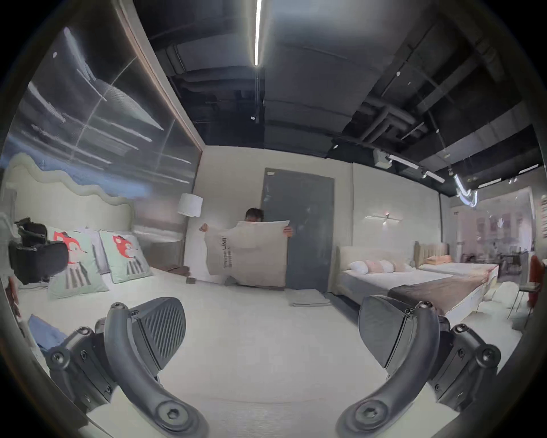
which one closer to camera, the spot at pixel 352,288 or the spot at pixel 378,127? The spot at pixel 352,288
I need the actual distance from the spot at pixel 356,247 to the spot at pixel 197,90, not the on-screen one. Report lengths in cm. ~431 centimetres
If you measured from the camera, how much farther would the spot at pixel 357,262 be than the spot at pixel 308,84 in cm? ~109 centimetres
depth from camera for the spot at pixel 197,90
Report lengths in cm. ~220 centimetres
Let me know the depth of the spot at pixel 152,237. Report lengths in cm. ~178 centimetres
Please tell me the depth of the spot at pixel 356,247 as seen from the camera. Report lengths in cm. ~287 centimetres
